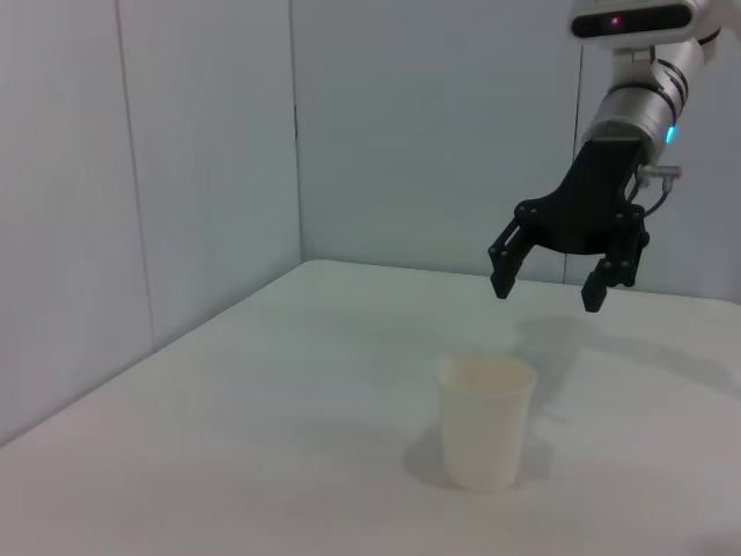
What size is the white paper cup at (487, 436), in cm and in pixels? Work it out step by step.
Real size ≈ 9.5 cm
Endpoints: (487, 356), (487, 491)
Size in the image = 491 − 356 = 135 px
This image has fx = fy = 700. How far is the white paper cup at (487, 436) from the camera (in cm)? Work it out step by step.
Depth = focal length × real size / size in the image = 700 × 9.5 / 135 = 49.3 cm
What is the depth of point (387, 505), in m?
0.482
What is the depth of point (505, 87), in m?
0.898
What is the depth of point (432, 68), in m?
0.920
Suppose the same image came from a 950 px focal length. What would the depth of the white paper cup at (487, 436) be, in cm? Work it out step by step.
Depth = focal length × real size / size in the image = 950 × 9.5 / 135 = 66.9 cm
